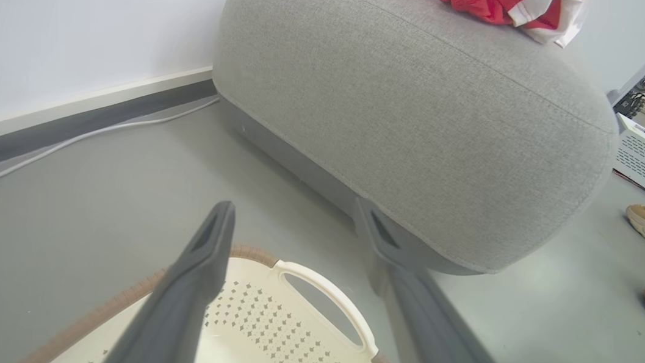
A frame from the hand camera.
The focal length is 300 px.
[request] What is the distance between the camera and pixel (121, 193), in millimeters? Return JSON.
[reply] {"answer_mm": 443}
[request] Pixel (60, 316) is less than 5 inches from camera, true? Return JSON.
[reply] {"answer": false}
